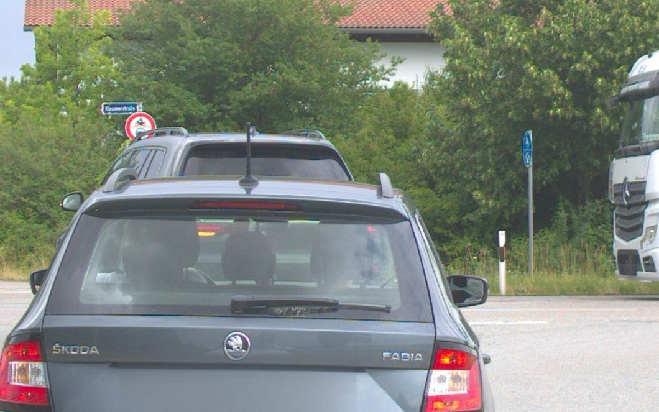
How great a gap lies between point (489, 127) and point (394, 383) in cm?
3730

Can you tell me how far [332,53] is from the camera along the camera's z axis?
4891 cm

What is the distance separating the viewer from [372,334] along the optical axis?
6.25 metres

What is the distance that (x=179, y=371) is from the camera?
6.17 metres

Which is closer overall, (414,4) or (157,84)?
(157,84)

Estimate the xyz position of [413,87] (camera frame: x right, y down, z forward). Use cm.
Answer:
(192, -271, 4897)

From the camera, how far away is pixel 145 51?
4905cm

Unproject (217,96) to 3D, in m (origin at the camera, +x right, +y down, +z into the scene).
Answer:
(-2.55, -2.48, 48.25)

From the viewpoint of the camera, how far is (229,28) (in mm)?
49218

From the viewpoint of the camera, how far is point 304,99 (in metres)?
48.1

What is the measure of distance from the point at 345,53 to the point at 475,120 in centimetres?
516

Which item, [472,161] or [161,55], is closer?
[472,161]

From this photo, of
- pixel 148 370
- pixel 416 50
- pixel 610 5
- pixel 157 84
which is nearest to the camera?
pixel 148 370

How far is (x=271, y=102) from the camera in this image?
4819 cm

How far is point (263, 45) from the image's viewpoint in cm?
4828

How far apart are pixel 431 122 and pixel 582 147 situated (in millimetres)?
7352

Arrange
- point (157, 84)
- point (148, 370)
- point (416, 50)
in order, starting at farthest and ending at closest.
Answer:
point (416, 50) → point (157, 84) → point (148, 370)

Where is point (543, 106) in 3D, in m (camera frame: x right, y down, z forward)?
(4.13, -1.91, 41.17)

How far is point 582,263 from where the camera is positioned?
135ft

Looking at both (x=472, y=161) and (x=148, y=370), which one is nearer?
(x=148, y=370)

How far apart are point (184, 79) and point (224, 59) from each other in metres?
1.68

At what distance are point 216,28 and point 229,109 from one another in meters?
2.17

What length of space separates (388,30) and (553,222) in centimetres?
1371
